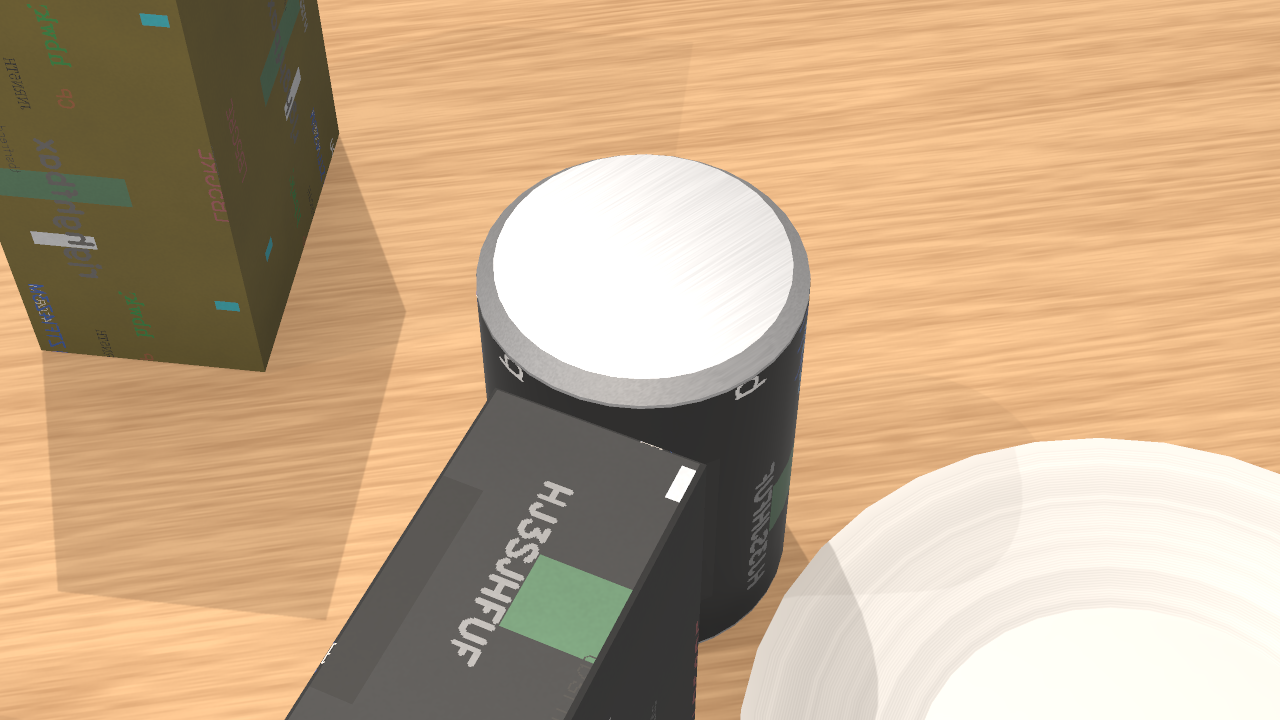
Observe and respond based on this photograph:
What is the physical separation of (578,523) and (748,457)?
0.493 feet

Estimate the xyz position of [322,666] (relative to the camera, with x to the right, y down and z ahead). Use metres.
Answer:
(-0.045, 0.043, 0.274)

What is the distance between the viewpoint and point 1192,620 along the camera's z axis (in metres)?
0.493

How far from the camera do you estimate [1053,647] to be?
0.488 metres

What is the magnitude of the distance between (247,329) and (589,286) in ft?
0.481

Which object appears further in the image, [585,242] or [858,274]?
[858,274]

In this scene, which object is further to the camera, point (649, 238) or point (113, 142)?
point (113, 142)

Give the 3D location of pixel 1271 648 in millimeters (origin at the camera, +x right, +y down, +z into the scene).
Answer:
(158, 72, 487)

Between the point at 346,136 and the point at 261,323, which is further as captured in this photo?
the point at 346,136

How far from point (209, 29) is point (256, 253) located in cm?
7.8

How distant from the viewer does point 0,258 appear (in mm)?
575

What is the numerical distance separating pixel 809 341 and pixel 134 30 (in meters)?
0.208

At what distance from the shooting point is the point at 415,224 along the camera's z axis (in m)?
0.584

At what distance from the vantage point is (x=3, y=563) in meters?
0.508

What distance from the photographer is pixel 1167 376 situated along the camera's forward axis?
1.796 ft

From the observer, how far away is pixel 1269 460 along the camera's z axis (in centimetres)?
52.9

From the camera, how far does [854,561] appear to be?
48.7 cm
